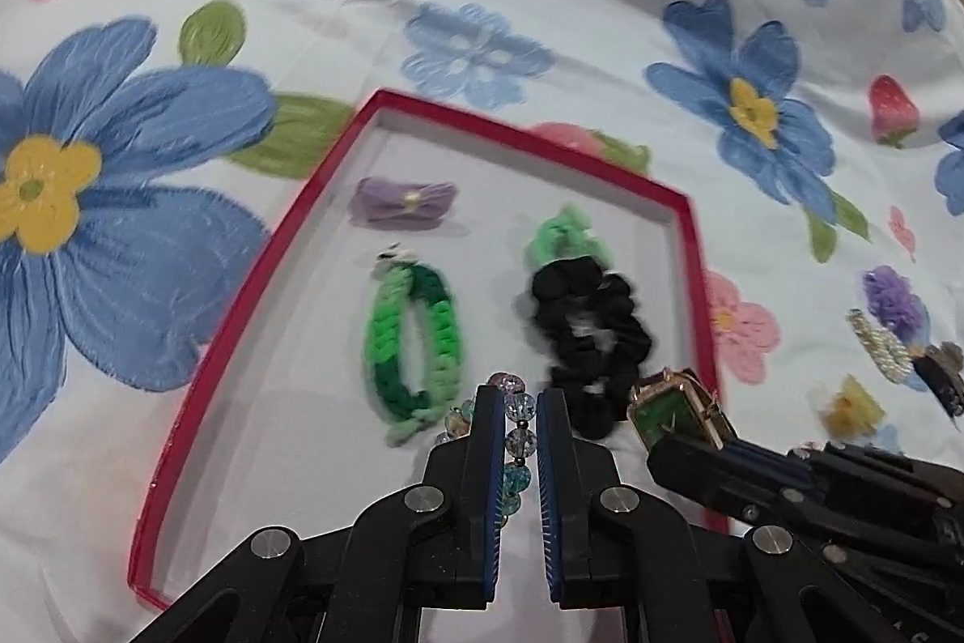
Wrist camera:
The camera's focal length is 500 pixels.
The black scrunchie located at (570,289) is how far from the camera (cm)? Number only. 24.4
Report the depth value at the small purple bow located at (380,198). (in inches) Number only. 9.5
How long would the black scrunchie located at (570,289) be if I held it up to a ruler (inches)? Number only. 3.2
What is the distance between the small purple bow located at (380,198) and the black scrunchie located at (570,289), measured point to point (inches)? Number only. 4.1
